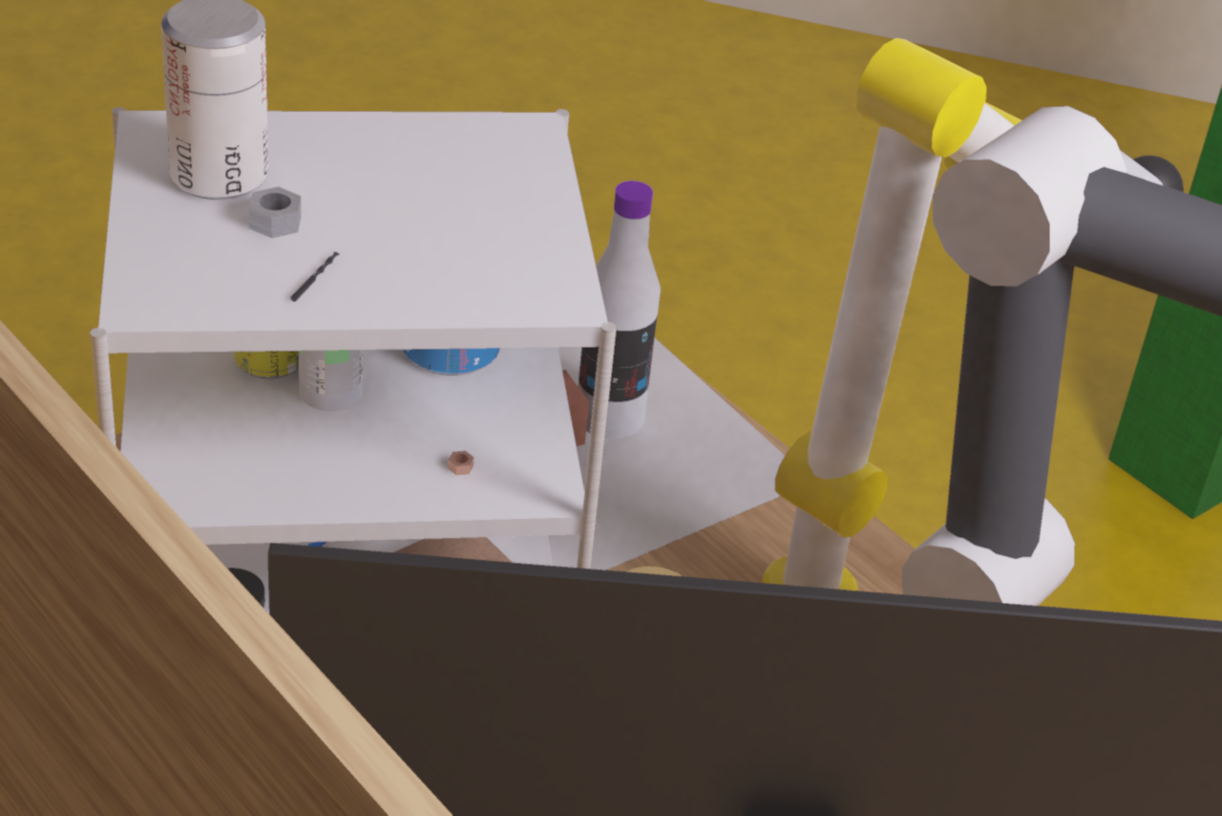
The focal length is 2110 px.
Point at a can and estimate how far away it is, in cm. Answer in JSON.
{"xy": [216, 97], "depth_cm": 136.3}
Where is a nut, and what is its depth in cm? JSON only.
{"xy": [275, 212], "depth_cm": 138.0}
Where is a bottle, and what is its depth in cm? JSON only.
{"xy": [627, 311], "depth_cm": 170.9}
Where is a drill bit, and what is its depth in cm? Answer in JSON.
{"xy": [312, 278], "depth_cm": 134.8}
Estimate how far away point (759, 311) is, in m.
3.216
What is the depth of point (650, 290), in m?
1.712
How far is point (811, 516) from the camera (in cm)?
155.8
